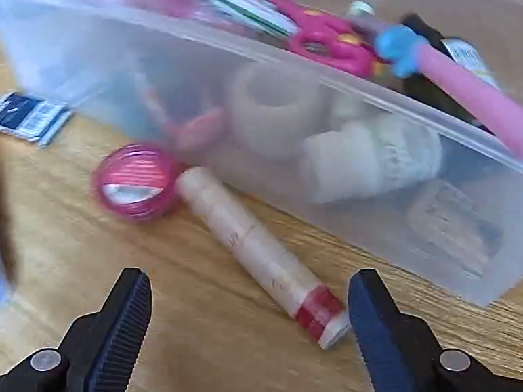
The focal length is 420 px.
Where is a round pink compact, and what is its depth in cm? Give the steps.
Pixel: (136, 177)
Edges: (114, 213), (162, 150)
Span in the image = sqrt((162 - 114)**2 + (213 - 150)**2) = 79 px
Real span ~ 3.3 cm
Distance from the camera = focal length * real span / span in the image = 420 * 3.3 / 79 = 17.5 cm
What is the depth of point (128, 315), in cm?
9.0
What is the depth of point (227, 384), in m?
0.122
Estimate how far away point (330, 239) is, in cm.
15.6
